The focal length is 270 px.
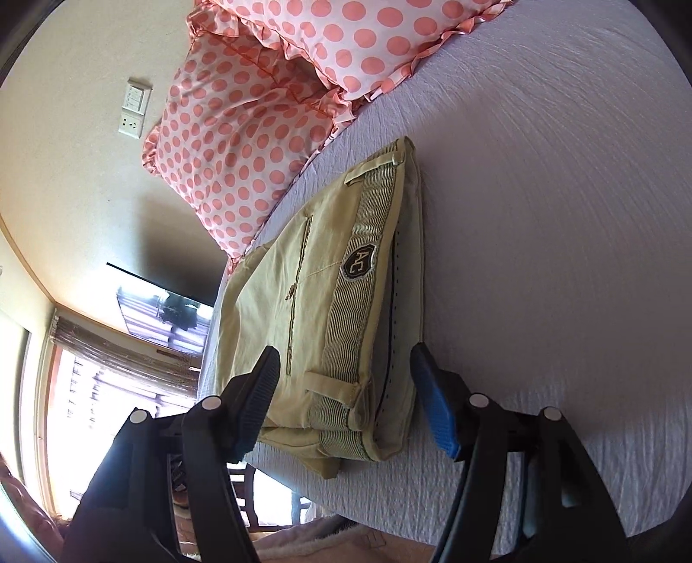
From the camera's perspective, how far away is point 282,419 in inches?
5.94

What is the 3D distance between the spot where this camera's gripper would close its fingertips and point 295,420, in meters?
0.052

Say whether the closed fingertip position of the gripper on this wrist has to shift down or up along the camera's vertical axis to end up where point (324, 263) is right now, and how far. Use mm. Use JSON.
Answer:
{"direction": "up", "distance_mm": 48}

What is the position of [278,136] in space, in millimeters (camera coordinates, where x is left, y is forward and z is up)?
(116, 400, 249)

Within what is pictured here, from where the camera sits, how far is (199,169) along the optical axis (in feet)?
1.593

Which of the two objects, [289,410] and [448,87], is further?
[448,87]

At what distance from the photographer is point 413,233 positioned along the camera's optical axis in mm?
158

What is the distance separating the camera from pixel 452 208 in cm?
14.4

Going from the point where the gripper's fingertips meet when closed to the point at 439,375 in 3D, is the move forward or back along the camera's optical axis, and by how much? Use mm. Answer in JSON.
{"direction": "back", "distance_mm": 38}

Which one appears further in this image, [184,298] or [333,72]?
[184,298]

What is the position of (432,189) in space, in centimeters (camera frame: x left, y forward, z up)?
(-5.7, 16.2, 6.0)

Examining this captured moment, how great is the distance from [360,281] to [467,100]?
16.7 cm

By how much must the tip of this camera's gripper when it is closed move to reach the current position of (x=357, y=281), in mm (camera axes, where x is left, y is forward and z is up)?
(-5, 6, 36)

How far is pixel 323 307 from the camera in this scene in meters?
0.150

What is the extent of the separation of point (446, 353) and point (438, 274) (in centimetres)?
4.3

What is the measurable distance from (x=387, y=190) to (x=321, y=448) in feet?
0.500

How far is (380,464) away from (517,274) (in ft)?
0.397

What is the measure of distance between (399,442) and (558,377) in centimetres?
8.0

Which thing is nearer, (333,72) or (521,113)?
(521,113)

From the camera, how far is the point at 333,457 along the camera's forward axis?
5.53 inches

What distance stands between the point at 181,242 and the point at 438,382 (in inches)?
43.04

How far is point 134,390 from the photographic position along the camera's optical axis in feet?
9.202

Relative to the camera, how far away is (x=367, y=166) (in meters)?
0.180

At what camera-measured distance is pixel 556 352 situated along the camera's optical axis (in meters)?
0.076

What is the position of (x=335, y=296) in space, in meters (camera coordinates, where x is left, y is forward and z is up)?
(0.005, 0.142, -0.008)

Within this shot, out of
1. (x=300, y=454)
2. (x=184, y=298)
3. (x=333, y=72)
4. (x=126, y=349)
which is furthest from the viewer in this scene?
(x=126, y=349)

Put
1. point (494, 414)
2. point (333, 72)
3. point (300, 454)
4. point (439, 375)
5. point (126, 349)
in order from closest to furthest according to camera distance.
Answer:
point (494, 414)
point (439, 375)
point (300, 454)
point (333, 72)
point (126, 349)
